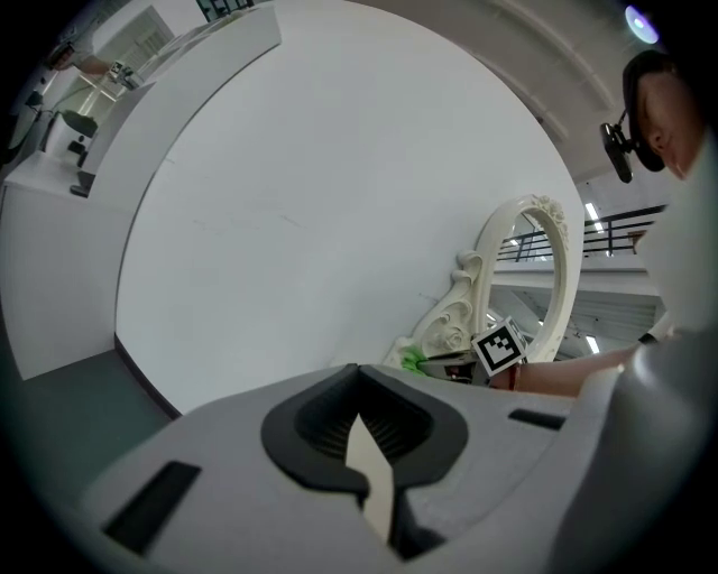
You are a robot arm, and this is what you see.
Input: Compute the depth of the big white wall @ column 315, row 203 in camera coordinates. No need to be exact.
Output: 42 cm
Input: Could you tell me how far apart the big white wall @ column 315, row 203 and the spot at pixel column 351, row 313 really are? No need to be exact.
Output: 31 cm
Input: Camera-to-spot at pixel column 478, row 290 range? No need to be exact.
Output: 40 cm
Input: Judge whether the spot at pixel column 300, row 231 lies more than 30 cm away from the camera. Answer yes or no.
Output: yes
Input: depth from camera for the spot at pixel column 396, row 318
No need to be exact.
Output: 44 cm
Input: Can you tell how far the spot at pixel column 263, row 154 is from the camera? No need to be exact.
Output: 40 cm
